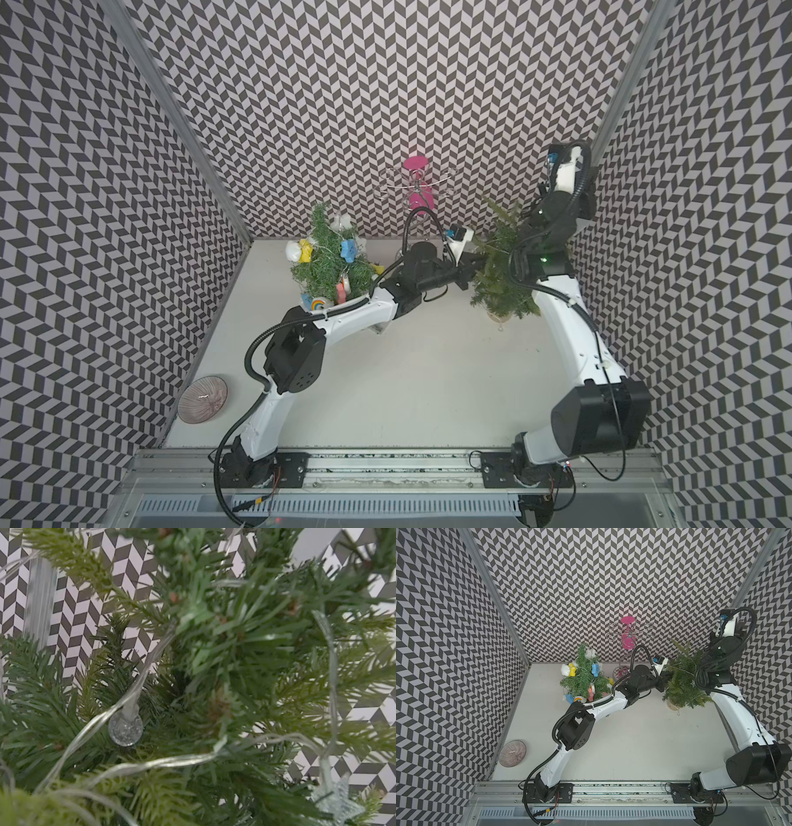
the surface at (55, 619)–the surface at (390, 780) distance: 58 centimeters
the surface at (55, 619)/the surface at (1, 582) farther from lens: the surface at (55, 619)
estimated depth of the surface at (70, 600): 49 centimeters
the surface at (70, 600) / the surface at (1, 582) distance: 13 centimeters
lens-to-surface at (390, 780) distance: 50 centimeters
